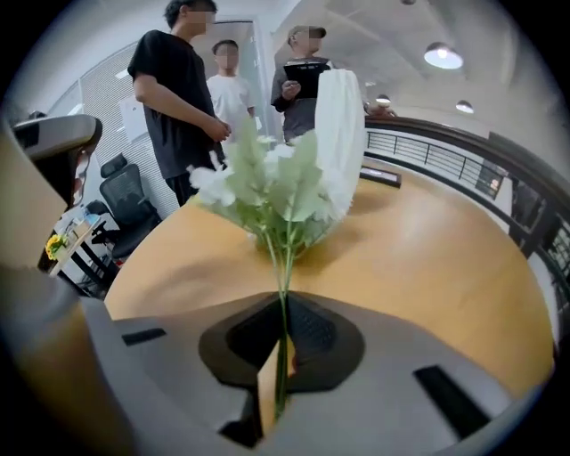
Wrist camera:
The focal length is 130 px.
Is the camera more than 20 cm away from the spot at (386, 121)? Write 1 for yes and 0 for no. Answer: 1
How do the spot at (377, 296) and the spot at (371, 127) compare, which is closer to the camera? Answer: The spot at (377, 296) is closer to the camera.
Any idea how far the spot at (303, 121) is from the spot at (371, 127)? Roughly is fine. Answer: Just about 34 cm.
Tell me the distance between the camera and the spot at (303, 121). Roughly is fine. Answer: Approximately 58 cm.
